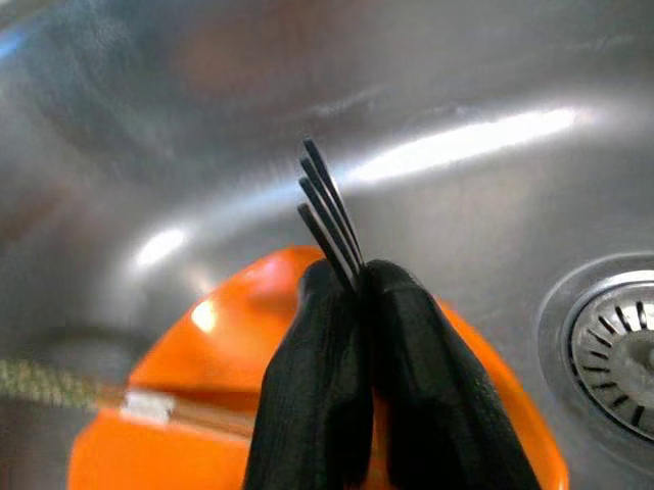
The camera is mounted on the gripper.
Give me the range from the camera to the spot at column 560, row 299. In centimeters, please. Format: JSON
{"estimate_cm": 22.3}
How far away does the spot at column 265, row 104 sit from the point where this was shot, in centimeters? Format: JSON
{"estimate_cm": 27.0}
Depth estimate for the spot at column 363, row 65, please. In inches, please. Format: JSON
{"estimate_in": 10.1}
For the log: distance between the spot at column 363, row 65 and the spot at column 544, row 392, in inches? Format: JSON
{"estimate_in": 8.3}
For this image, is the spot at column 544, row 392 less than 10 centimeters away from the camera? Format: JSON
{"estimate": false}
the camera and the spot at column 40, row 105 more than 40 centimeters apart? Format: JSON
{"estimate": false}
